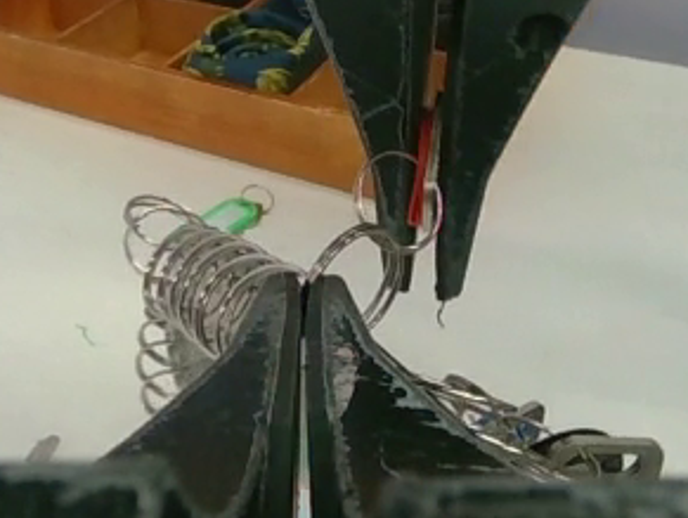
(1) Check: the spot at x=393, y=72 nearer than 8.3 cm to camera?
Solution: No.
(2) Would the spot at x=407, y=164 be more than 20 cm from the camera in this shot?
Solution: No.
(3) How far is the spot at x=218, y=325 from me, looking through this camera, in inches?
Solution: 7.3 in.
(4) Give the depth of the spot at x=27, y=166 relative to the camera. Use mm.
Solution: 534 mm, roughly.
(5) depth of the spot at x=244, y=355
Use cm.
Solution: About 10.8 cm from the camera.
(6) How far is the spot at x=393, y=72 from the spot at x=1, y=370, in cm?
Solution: Around 31.4 cm.
